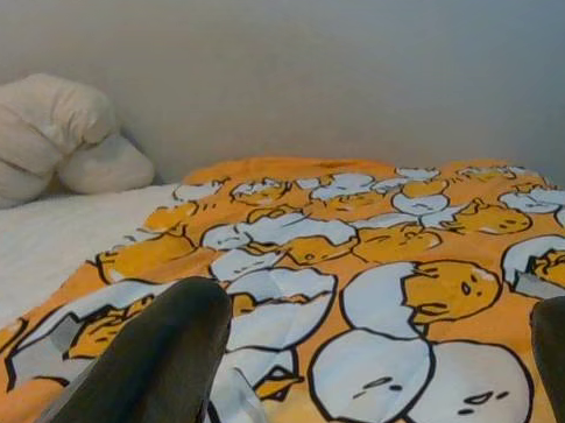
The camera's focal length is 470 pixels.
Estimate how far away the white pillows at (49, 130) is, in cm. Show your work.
Physical size ≈ 23.5 cm
Endpoints: (40, 74), (58, 181)
Size in pixels = √((58 - 40)² + (181 - 74)²) = 109 px
Depth = focal length × physical size / size in pixels = 470 × 23.5 / 109 = 101.3 cm
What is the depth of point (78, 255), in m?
0.73
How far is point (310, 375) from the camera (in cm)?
39.3
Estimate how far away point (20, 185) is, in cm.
102.5
